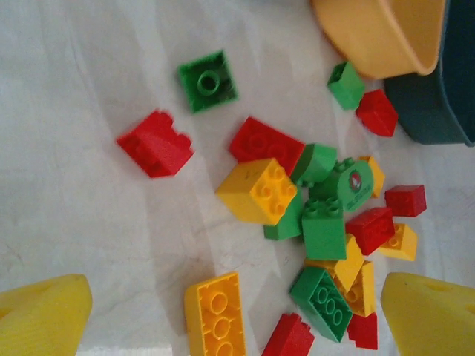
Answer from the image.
Query: If someone named the wrong side of the green brick at [345, 84] for the yellow brick at [257, 190] from the camera's view, which side would the error say: left or right? Return JSON.
Result: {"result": "right"}
Query: If the arms must not cross, with one working from the image's left and the other from its right, which object goes to the right arm, the green lego at [206, 78] or the green brick at [345, 84]? Return JSON.
Result: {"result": "the green brick"}
Query: If a sonar at the camera pinged, whose echo would come back first, the yellow brick at [257, 190] or the green brick at [345, 84]? Return JSON.
Result: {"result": "the yellow brick"}
Query: Sweeping your gaze down the frame from its upper edge, which would you notice first, the green lego at [206, 78] or the yellow brick at [257, 190]? Return JSON.
Result: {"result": "the green lego"}
Query: Were both items moved onto the same ray from the camera without changing their distances, which would be the occluded one, the green brick at [345, 84] or the yellow brick at [257, 190]? Return JSON.
Result: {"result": "the green brick"}
